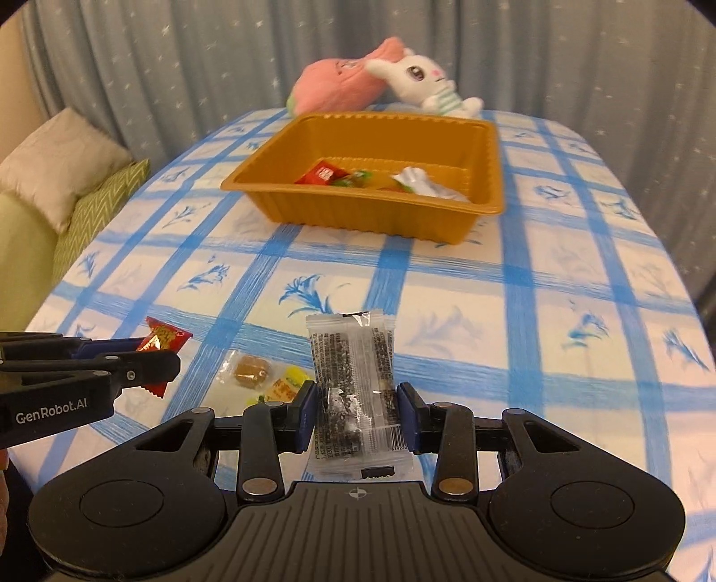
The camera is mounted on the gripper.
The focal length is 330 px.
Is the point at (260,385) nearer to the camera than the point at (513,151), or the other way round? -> the point at (260,385)
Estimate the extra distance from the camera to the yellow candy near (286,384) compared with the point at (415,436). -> 11.9 cm
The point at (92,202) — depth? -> 72.0 cm
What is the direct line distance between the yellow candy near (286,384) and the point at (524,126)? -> 64.9 cm
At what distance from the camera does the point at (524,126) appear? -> 53.4 cm
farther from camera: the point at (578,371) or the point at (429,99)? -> the point at (429,99)
